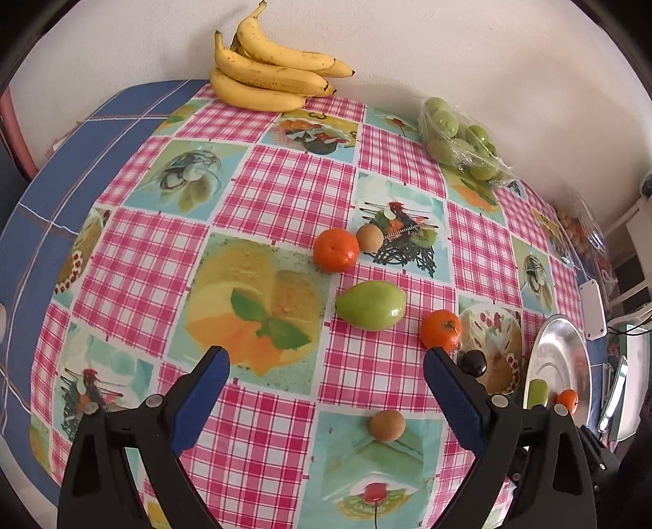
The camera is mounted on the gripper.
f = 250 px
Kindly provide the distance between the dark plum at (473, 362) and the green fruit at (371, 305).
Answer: About 116 mm, straight-line.
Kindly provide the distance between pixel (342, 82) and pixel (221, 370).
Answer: About 450 mm, straight-line.
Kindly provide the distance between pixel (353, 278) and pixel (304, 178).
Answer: About 123 mm, straight-line.
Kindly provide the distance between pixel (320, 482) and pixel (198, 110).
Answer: About 477 mm, straight-line.
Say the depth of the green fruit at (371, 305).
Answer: Close to 175 mm.
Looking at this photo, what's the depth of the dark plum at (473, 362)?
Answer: I'd estimate 188 mm.
